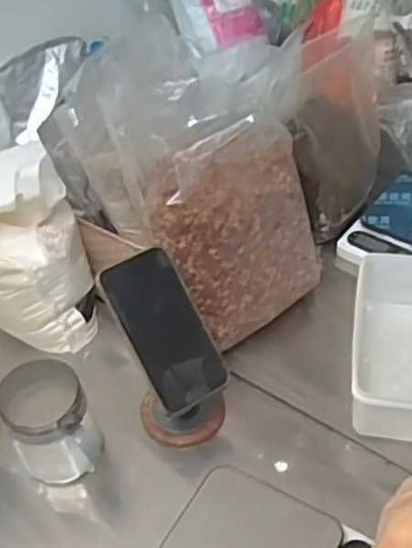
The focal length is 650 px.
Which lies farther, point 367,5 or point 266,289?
point 367,5

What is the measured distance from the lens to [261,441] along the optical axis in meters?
0.761

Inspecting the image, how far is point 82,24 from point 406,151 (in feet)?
1.662

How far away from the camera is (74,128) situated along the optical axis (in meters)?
0.699

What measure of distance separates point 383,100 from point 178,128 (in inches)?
16.61

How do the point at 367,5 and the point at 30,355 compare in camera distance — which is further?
the point at 367,5

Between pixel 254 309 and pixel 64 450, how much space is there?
0.262m

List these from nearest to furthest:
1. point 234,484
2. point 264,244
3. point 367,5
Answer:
point 234,484
point 264,244
point 367,5

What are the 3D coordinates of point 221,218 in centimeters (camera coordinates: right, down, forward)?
(1.6, -5.9, 69.1)

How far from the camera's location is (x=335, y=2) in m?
1.086

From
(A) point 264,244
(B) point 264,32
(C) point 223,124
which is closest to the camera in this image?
(C) point 223,124

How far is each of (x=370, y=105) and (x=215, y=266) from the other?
0.336 meters

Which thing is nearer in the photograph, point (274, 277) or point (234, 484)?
point (234, 484)

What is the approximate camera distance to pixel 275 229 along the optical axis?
2.460 feet

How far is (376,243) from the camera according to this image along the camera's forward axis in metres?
0.864

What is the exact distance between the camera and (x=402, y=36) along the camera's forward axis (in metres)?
1.067

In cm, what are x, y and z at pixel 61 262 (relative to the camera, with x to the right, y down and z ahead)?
(-16.9, -1.4, 76.6)

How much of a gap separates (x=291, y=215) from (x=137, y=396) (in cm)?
28.3

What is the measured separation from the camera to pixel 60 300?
0.765m

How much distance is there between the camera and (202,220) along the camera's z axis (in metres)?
0.683

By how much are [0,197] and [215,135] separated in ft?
0.801

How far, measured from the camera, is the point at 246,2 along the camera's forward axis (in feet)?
2.936

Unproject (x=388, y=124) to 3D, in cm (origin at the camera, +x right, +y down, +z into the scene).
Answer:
(25.3, -20.7, 91.6)
